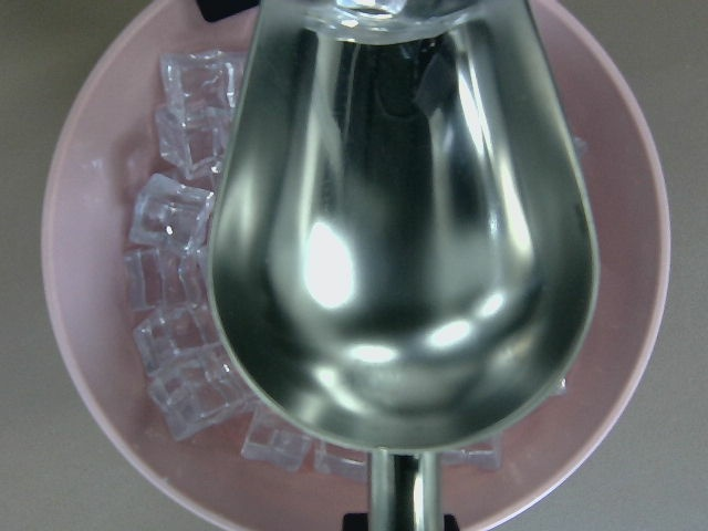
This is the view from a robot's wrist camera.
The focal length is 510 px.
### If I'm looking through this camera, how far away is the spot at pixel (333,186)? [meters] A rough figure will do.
About 0.13 m.

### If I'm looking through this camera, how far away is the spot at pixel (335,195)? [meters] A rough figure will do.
About 0.13 m.

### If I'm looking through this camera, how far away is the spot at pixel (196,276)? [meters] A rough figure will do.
About 0.20 m.

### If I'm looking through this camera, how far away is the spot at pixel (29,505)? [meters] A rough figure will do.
About 0.27 m.

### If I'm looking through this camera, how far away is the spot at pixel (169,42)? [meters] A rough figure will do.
About 0.18 m.

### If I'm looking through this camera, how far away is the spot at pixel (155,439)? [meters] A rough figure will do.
About 0.18 m.

